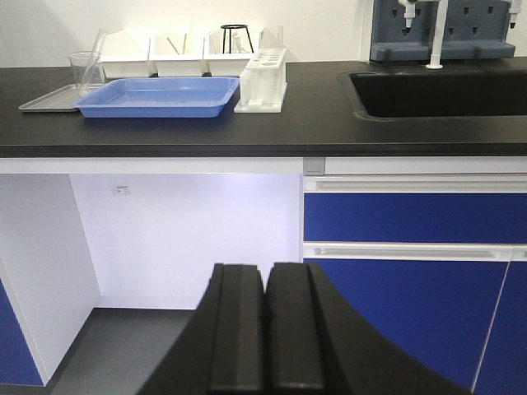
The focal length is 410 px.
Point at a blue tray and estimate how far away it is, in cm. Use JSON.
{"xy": [178, 96], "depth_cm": 100.9}
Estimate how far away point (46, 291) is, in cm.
107.5
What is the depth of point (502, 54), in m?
1.17
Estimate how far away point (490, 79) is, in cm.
110.6
